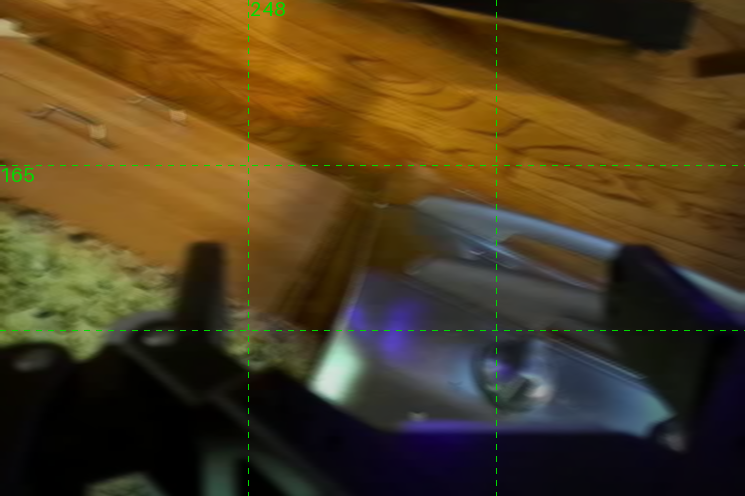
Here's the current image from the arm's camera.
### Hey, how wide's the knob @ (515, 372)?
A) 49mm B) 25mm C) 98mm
A)

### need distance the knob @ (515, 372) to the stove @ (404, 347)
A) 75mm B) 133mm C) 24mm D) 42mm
A)

